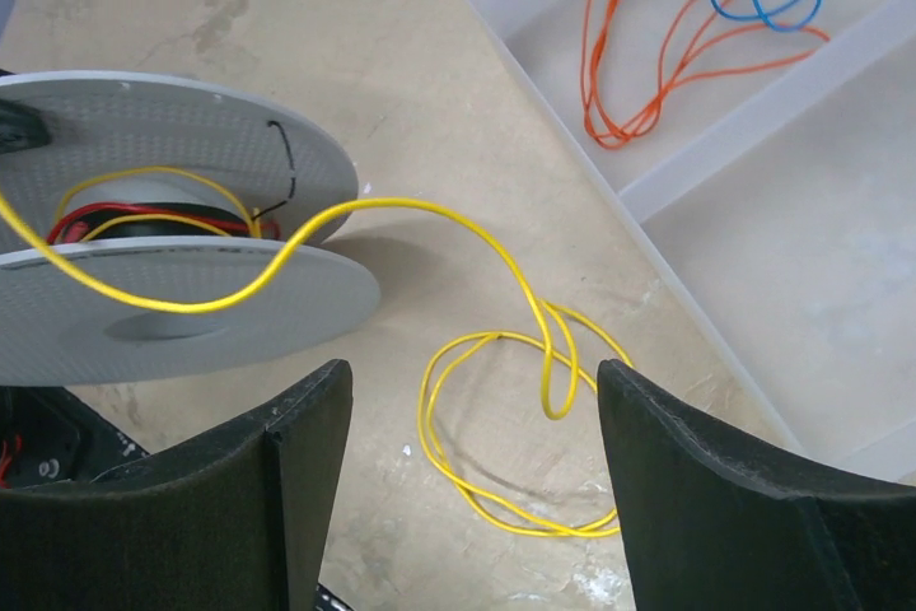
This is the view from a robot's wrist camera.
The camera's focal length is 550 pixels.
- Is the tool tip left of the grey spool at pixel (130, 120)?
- No
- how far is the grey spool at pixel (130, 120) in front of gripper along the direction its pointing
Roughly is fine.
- That'd be 10 centimetres.
